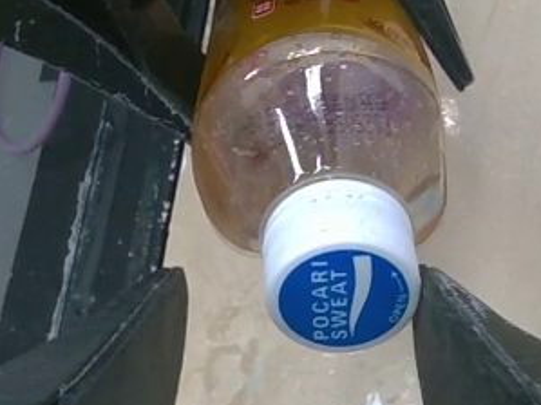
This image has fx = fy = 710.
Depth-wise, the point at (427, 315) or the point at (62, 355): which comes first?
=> That's the point at (62, 355).
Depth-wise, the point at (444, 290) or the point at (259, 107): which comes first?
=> That's the point at (444, 290).
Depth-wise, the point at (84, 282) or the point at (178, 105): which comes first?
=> That's the point at (178, 105).
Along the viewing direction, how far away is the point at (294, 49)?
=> It's roughly 15.5 centimetres from the lens.
